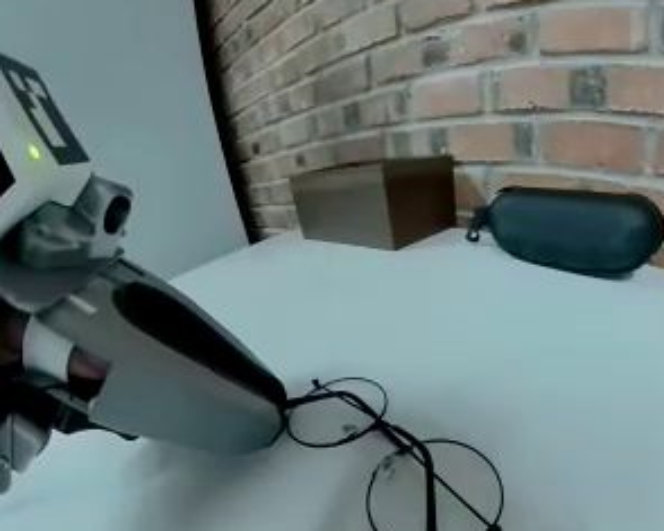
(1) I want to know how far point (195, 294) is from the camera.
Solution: 18.0in.
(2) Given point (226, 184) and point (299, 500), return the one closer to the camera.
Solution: Point (299, 500).
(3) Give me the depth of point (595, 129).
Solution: 11.2in.
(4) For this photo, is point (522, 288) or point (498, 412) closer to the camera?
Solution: Point (498, 412).
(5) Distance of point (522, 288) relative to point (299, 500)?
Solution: 9.1in.
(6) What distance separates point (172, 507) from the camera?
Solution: 5.8in.
